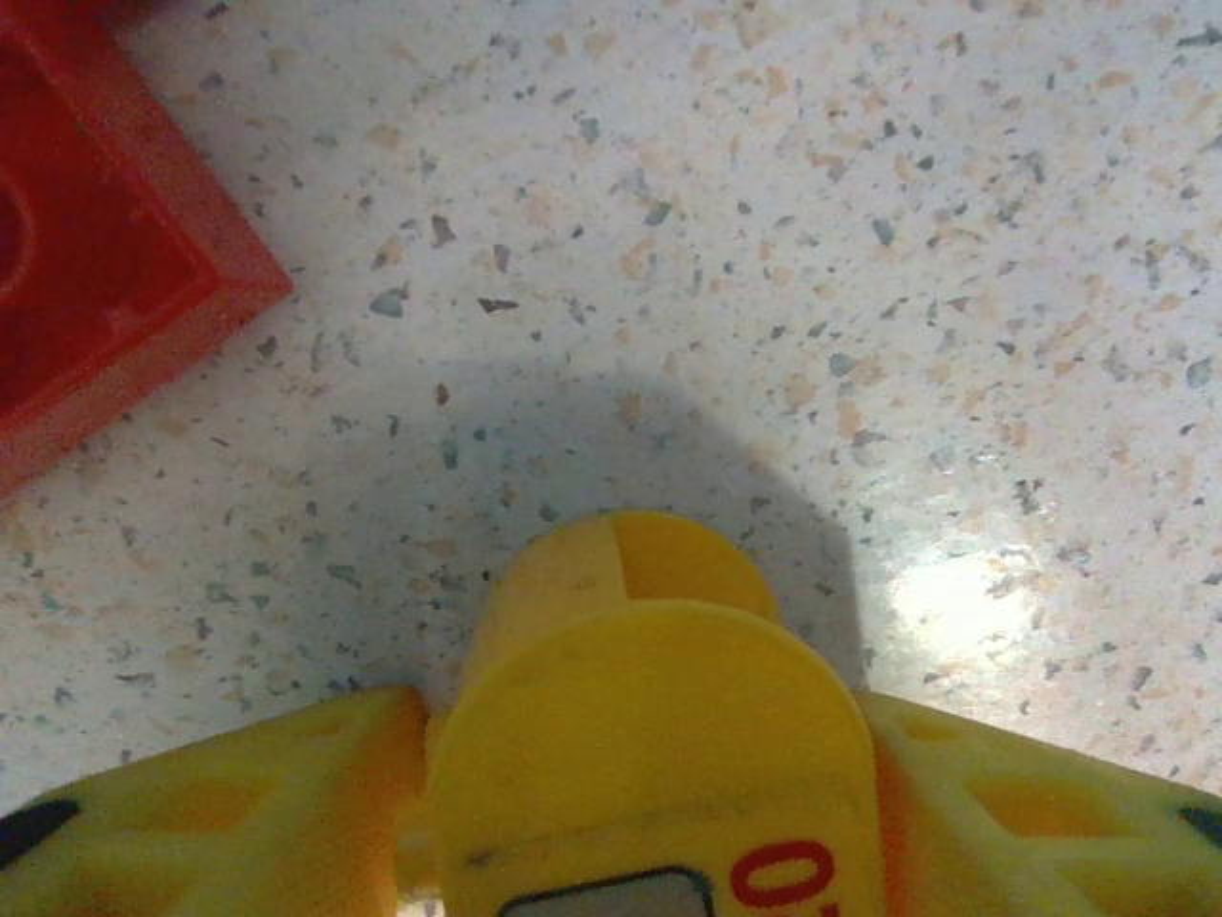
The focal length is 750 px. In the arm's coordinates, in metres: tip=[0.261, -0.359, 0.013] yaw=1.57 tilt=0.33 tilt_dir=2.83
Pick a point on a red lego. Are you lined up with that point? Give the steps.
Red lego: pixel (96, 230)
Spot straight below the gripper: (620, 730)
Offset right in the image ~ -0.045 m
Offset up in the image ~ 0.057 m
Image right, in the arm's axes = (cos(yaw), sin(yaw)) = (cos(1.57), sin(1.57)) = (0.001, 1.000)
Image up, in the arm's axes = (-sin(yaw), cos(yaw)) = (-1.000, 0.001)
Move = offset right * image right + offset up * image up = -0.045 * (0.001, 1.000) + 0.057 * (-1.000, 0.001) = (-0.057, -0.045) m
New position = tip + move = (0.261, -0.359) + (-0.057, -0.045) = (0.204, -0.404) m
Distance to move = sqrt((-0.057)**2 + (-0.045)**2) = 0.073 m
Lined up (within 0.02 m)? 0.073 >= 0.02, so no
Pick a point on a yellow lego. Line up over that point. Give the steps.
Yellow lego: pixel (640, 612)
Spot straight below the gripper: (620, 730)
Offset right in the image ~ -0.001 m
Offset up in the image ~ 0.026 m
Image right, in the arm's axes = (cos(yaw), sin(yaw)) = (cos(1.57), sin(1.57)) = (0.001, 1.000)
Image up, in the arm's axes = (-sin(yaw), cos(yaw)) = (-1.000, 0.001)
Move = offset right * image right + offset up * image up = -0.001 * (0.001, 1.000) + 0.026 * (-1.000, 0.001) = (-0.026, -0.001) m
New position = tip + move = (0.261, -0.359) + (-0.026, -0.001) = (0.235, -0.360) m
Distance to move = sqrt((-0.026)**2 + (-0.001)**2) = 0.026 m
Lined up already (within 0.02 m)? 0.026 >= 0.02, so no
